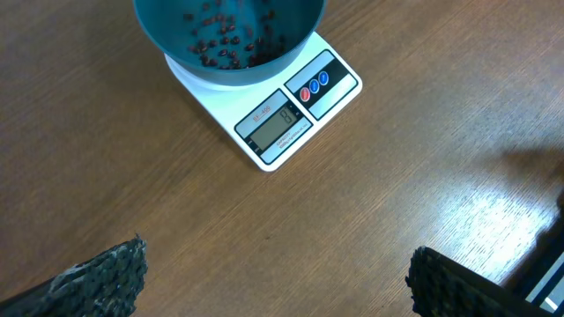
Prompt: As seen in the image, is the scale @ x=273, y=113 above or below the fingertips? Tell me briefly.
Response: In the image, the scale @ x=273, y=113 is above the fingertips.

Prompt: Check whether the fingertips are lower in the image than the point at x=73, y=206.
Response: Yes.

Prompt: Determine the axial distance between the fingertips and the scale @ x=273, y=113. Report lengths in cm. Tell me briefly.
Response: For the fingertips to be even with the scale @ x=273, y=113, the arm must advance 22.9 centimeters.

